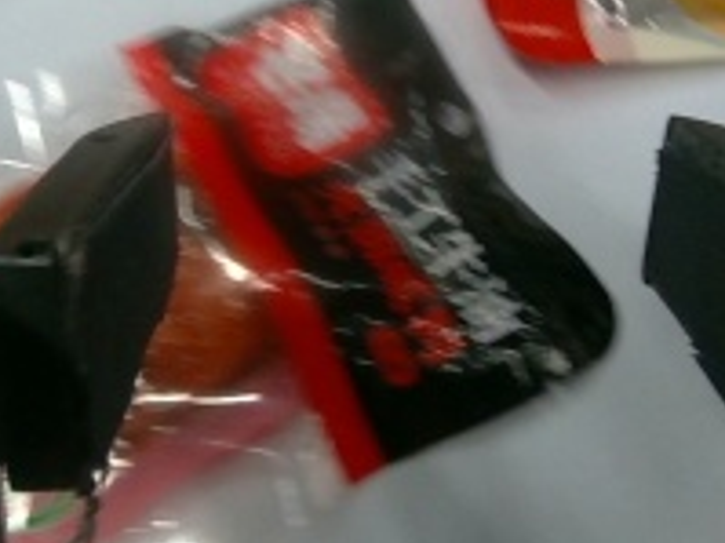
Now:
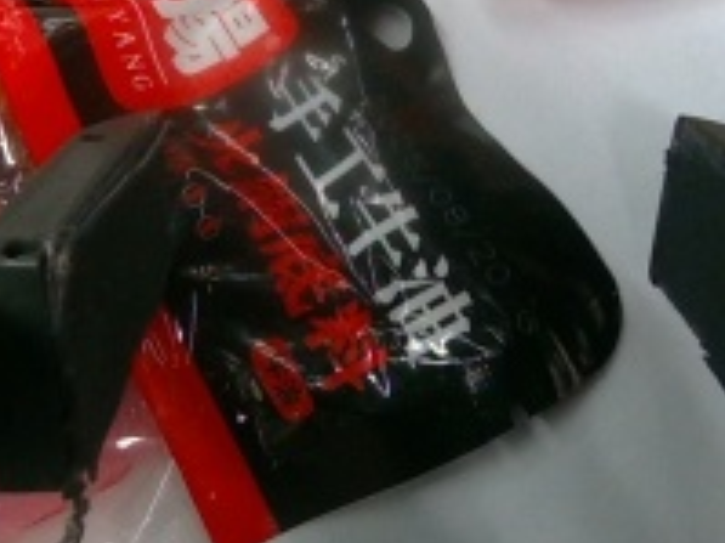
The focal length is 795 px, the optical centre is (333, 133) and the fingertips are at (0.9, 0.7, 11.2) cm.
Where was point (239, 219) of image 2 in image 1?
[356, 248]
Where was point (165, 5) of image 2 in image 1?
[291, 102]
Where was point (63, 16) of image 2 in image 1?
[218, 110]
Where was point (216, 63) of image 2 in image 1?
[332, 143]
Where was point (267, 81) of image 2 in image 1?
[369, 156]
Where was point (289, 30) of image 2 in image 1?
[381, 121]
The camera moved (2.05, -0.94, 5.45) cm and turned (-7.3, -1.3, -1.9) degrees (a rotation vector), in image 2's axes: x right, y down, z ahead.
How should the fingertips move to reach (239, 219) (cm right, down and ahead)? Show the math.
In image 1: (356, 248)
Lens distortion: small
Corrected for the turn = (356, 248) rotated by (7.3, 1.3, 1.9) degrees = (372, 147)
Shift in x = 372 − 239 = 133 px
Pixels from centre = 372 − 333 = 39 px
Depth = (focal length × move right − pixels from centre × move ahead) / shift = (795 × 2.05 − 39 × 5.45) / 133 = (1629.75 − 212.55) / 133 = 1417.2 / 133 = 10.7 cm
Right of the camera = (x − centre x) × depth / focal length = (239 − 333) × 10.7 / 795 = -1.3 cm
Down from the camera = (y − centre y) × depth / focal length = (219 − 133) × 10.7 / 795 = 1.2 cm
From the fingertips = (right, down, depth) − fingertips = (-1.3, 1.2, 10.7) − (0.9, 0.7, 11.2) = (-2.2, 0.5, -0.5) cm
If I closed now, would that point be between the fingertips? maybe
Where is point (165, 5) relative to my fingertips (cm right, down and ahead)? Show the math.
In image 1: (291, 102)
Lens distortion: small
Corrected for the turn = (291, 102) rotated by (7.3, 1.3, 1.9) degrees = (311, -2)
Shift in x = 311 − 165 = 146 px
Pixels from centre = 311 − 333 = -22 px
Depth = (focal length × move right − pixels from centre × move ahead) / shift = (795 × 2.05 − (-22) × 5.45) / 146 = (1629.75 − (-119.9)) / 146 = 1749.65 / 146 = 12.0 cm
Right of the camera = (x − centre x) × depth / focal length = (165 − 333) × 12.0 / 795 = -2.5 cm
Down from the camera = (y − centre y) × depth / focal length = (5 − 133) × 12.0 / 795 = -1.9 cm
From the fingertips = (right, down, depth) − fingertips = (-2.5, -1.9, 12.0) − (0.9, 0.7, 11.2) = (-3.4, -2.6, 0.8) cm
If I closed now, would that point be between the fingertips? no
